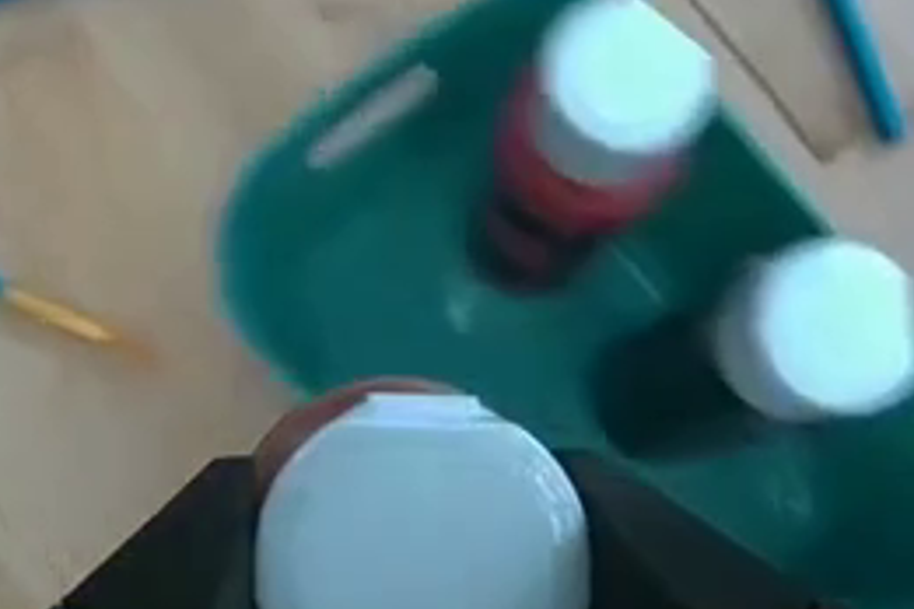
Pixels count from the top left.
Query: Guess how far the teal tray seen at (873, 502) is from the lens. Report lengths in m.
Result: 0.253 m.
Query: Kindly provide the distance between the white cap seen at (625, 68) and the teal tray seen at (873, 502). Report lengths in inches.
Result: 5.1 in.
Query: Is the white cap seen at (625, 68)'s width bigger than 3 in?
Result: No.
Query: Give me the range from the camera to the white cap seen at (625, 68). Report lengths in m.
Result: 0.184 m.
